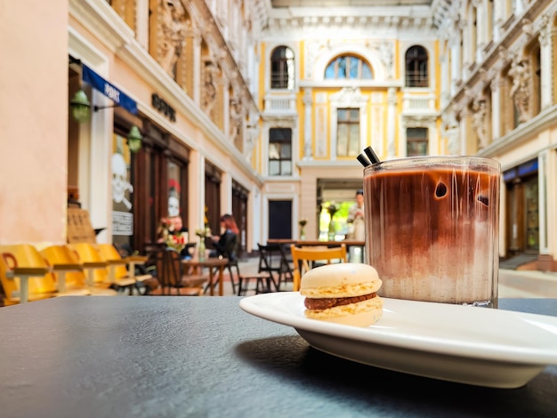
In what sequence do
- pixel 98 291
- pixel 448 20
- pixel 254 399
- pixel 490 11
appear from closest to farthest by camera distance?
pixel 254 399 < pixel 98 291 < pixel 490 11 < pixel 448 20

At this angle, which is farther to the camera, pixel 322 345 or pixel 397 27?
pixel 397 27

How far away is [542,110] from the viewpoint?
10219 millimetres

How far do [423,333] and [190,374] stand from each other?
301 millimetres

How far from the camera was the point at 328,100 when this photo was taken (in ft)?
65.5

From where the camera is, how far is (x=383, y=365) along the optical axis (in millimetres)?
402

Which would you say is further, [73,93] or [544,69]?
[544,69]

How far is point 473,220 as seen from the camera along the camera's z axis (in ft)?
2.57

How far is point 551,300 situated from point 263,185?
752 inches

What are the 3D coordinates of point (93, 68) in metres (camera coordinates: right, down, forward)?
(-2.37, -1.80, 5.66)

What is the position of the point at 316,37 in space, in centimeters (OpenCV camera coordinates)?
(168, -762, 1964)

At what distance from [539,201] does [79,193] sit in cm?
1033

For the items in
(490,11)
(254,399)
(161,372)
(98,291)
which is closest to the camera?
(254,399)

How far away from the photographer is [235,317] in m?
0.68

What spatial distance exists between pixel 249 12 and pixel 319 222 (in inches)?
370

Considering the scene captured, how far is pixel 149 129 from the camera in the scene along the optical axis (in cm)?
736

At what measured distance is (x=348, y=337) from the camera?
39 cm

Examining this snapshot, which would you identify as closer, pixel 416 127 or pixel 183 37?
pixel 183 37

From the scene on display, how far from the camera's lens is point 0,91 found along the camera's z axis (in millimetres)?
3496

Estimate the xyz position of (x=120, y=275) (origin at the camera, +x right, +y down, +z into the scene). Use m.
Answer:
(-1.82, 0.76, 5.10)

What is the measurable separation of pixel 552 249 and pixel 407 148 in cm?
1016

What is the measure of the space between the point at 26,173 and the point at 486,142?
13665 mm

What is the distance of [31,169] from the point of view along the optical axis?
392cm
